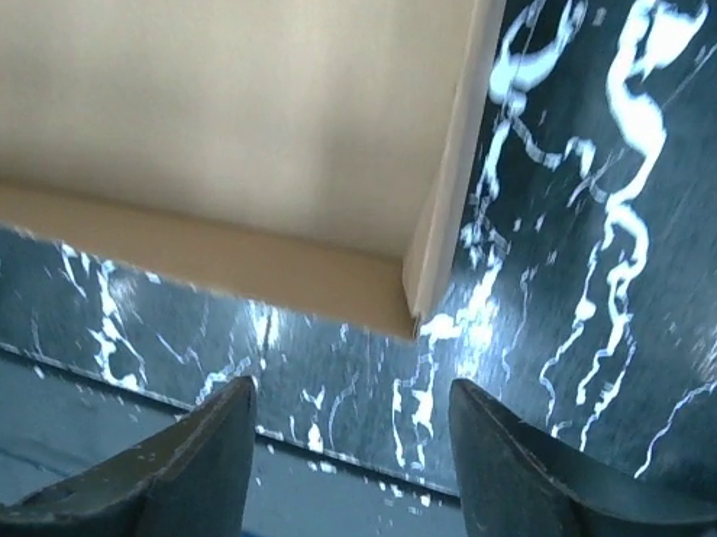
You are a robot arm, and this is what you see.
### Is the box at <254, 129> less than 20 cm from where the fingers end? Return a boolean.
true

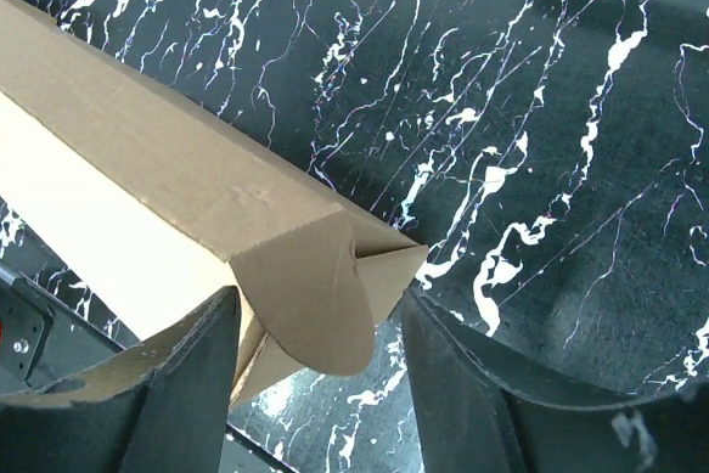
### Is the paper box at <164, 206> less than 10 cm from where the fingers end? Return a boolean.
true

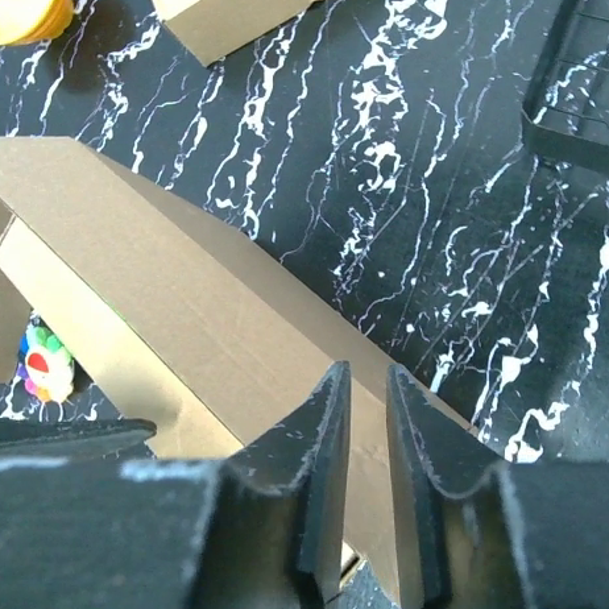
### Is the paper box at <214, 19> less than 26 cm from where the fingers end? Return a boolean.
false

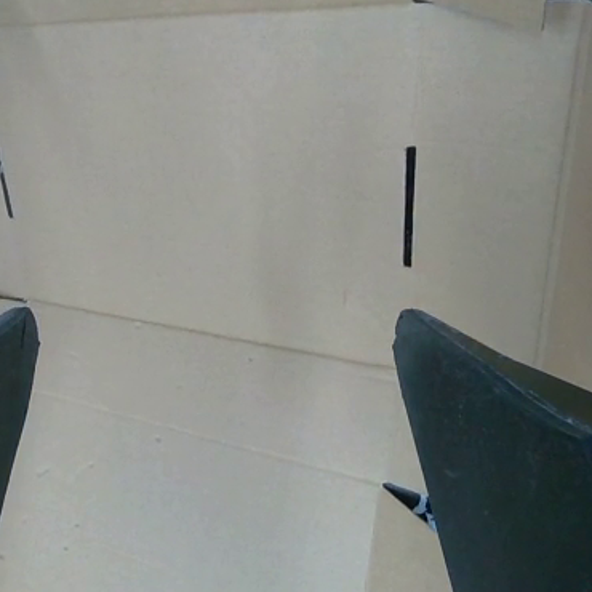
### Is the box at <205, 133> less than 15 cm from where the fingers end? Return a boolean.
false

